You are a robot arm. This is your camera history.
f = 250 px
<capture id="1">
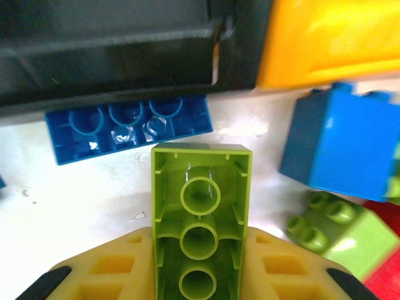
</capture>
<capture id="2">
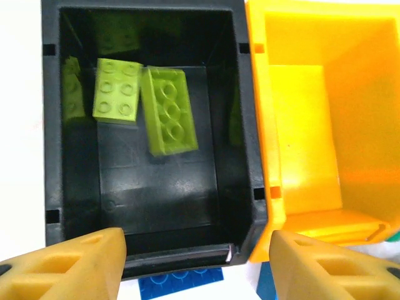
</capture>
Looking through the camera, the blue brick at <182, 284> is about 0.186 m away.
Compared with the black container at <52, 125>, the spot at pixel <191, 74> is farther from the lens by 0.094 m.
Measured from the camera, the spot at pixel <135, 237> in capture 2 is 0.196 m away.
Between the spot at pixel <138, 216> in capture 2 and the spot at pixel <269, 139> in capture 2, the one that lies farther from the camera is the spot at pixel <138, 216> in capture 2.
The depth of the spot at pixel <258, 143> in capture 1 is 0.124 m.
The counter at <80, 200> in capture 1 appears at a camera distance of 0.122 m.
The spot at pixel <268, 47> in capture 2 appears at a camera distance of 0.199 m.
